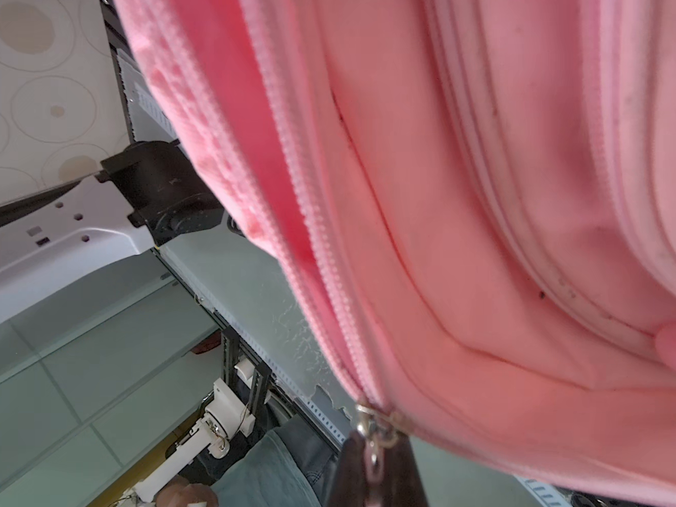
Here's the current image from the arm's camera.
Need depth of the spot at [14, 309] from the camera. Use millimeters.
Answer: 312
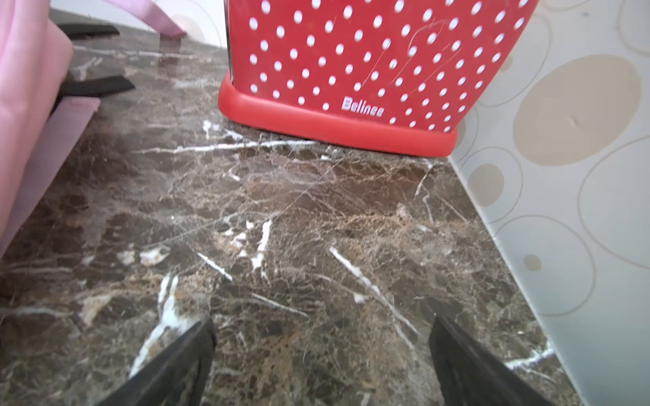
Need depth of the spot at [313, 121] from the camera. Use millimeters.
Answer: 233
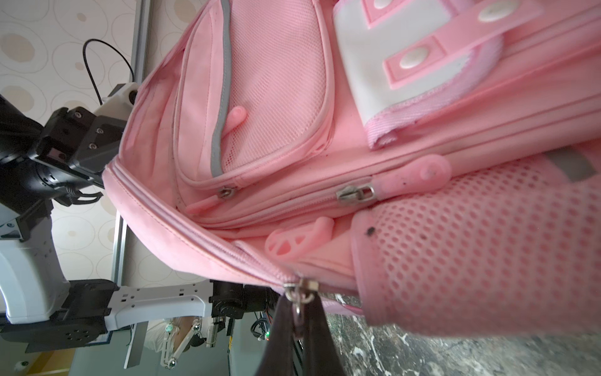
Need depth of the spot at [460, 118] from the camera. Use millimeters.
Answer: 85
